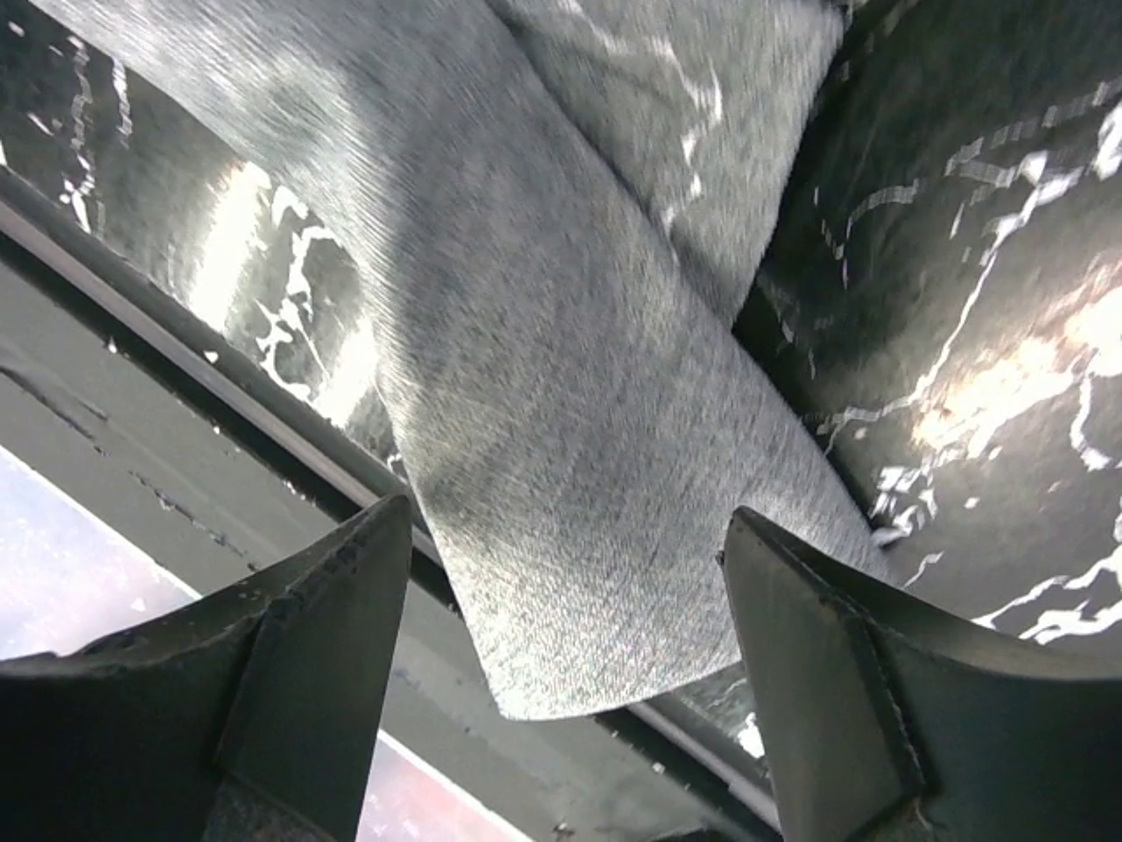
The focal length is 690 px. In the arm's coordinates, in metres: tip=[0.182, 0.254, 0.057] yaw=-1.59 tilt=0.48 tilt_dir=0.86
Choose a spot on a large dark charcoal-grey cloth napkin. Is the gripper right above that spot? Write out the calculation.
Large dark charcoal-grey cloth napkin: at (586, 421)
Spot straight below the gripper: (559, 517)
Gap right in the picture ≈ 0.003 m
Gap up in the picture ≈ 0.020 m
Picture right, in the arm's axes = (cos(yaw), sin(yaw)) = (cos(-1.59), sin(-1.59)) = (-0.019, -1.000)
Picture up, in the arm's axes = (-sin(yaw), cos(yaw)) = (1.000, -0.019)
Move = gap right · picture right + gap up · picture up = 0.003 · (-0.019, -1.000) + 0.020 · (1.000, -0.019) = (0.020, -0.003) m
Target = tip + move = (0.182, 0.254) + (0.020, -0.003) = (0.202, 0.251) m
Distance to move = √(0.020² + (-0.003)²) = 0.02022 m
Lined up (within 0.02 m)? 0.02022 ≥ 0.02, so no
